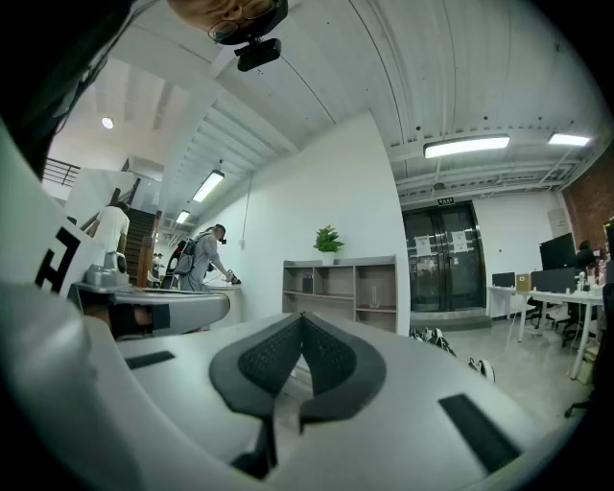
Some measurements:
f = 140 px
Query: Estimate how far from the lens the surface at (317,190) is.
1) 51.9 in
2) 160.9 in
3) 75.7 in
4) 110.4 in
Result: 1)
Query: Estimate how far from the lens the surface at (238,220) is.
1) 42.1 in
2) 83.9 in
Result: 2)
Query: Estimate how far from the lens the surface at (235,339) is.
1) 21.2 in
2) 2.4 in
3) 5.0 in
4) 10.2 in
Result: 2)
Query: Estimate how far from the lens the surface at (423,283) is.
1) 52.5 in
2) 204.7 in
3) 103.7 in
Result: 3)
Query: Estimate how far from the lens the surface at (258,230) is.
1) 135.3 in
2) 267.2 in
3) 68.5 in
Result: 3)
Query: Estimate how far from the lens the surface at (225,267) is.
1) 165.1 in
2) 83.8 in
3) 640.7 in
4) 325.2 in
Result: 2)
